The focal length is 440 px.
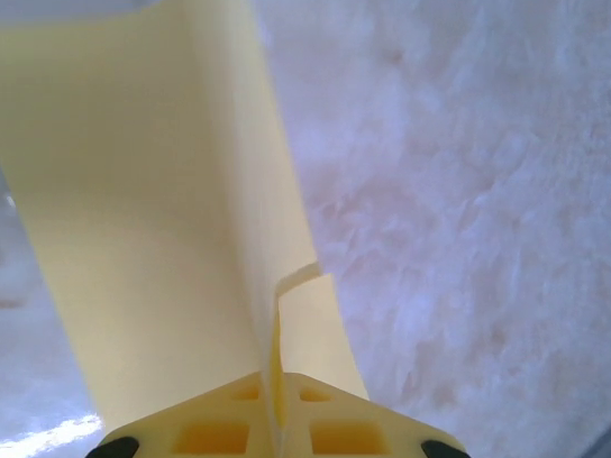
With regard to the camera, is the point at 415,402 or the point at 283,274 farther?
the point at 415,402

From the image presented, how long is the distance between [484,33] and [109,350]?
0.28 m

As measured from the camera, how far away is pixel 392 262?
0.25m

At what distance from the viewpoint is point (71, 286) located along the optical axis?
0.14 metres

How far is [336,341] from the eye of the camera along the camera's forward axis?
22.5 cm

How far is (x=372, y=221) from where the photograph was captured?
233 mm

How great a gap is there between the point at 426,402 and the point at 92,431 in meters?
0.20

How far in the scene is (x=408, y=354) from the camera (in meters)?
0.26

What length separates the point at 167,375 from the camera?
0.17m

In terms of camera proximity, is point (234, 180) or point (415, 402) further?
point (415, 402)

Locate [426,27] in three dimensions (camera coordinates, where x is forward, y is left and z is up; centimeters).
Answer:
(24.6, -6.6, 11.0)

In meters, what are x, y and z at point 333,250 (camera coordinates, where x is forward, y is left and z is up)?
(0.217, -0.013, -0.011)

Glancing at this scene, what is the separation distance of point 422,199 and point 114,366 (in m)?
0.18

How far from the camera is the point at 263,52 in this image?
18.1cm

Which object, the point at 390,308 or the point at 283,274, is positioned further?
the point at 390,308

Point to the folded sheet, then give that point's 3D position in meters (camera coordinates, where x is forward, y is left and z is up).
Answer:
(151, 228), at (0.159, 0.057, 0.000)

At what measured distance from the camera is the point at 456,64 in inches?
10.49

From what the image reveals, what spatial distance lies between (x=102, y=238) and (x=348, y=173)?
4.69 inches
